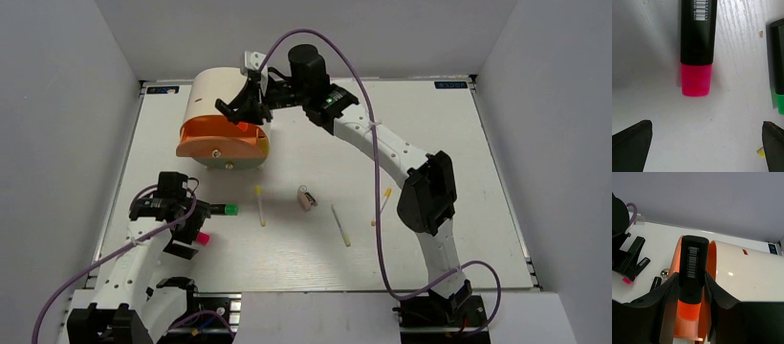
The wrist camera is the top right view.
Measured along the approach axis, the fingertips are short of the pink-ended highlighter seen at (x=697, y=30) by 5.3 centimeters.
